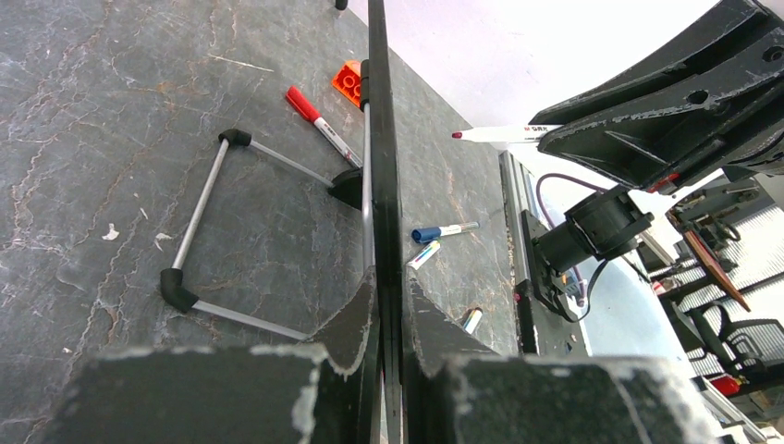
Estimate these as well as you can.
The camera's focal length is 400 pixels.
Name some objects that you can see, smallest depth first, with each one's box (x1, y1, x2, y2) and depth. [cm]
red marker: [286, 86, 362, 168]; 39.6 cm
blue marker: [411, 222, 480, 244]; 40.7 cm
orange toy brick: [332, 60, 361, 107]; 47.9 cm
black office chair: [686, 302, 784, 377]; 266.7 cm

